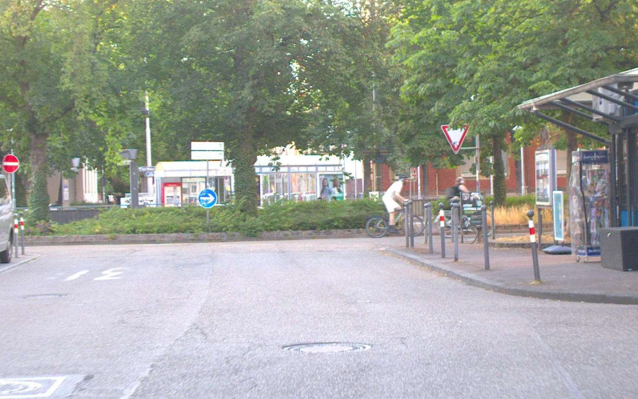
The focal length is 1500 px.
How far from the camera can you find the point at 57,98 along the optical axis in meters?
47.0

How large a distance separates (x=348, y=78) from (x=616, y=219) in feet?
72.4

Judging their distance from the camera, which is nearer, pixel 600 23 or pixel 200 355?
pixel 200 355

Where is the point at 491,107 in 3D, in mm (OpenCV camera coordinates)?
(3497, -1853, 30487)

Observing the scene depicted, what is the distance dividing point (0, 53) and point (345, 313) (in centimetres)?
3015

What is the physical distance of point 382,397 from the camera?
34.4ft

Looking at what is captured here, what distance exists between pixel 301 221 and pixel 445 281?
23015 mm

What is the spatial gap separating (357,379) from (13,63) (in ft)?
126

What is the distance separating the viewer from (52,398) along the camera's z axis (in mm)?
10917

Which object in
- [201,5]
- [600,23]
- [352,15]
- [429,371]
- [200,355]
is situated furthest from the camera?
[201,5]

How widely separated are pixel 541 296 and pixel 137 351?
24.8 ft

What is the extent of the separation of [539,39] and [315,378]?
69.1ft

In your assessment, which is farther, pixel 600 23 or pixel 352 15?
pixel 352 15

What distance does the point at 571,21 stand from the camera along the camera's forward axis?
3447 centimetres

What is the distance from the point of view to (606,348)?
13226mm

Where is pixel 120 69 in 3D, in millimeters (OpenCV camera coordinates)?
(-6039, -3937, 45431)

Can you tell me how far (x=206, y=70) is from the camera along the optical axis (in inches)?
1989

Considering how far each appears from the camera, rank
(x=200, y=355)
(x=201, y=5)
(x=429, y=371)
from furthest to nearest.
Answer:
(x=201, y=5) > (x=200, y=355) > (x=429, y=371)

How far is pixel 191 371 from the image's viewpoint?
12.0 m

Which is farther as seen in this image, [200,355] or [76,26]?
[76,26]

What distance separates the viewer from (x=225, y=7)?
149 feet

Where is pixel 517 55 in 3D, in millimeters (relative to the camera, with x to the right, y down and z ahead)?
(4392, -3176, 33379)

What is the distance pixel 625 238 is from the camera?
22.2 metres
